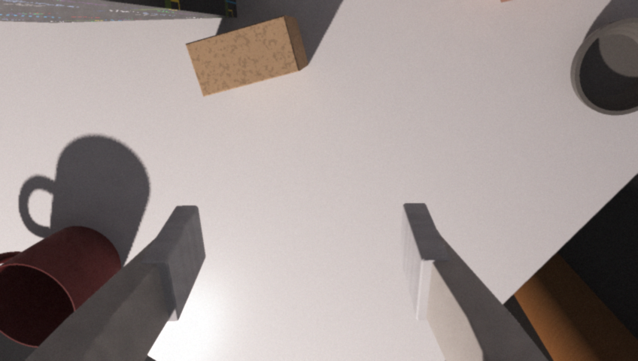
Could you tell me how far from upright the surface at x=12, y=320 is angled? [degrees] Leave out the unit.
0
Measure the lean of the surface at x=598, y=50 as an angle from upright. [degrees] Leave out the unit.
90
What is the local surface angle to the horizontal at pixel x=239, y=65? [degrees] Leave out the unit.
0
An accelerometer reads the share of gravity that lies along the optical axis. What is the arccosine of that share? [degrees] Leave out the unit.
19
